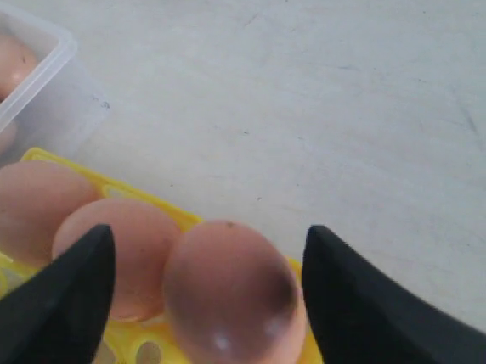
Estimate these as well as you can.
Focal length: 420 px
- What's the image-vertical offset of the brown egg at 231,297 from the gripper's line in the wrist camera? [centimeters]
- A correction of 0.2 cm down.
- How big is the sideways gap from the hand to the brown egg at 231,297, and which way? [centimeters]
- Close to 0.5 cm right.
- From where this photo was taken, how far away is the brown egg at 231,297? [centimeters]
- Depth: 10.7 cm.
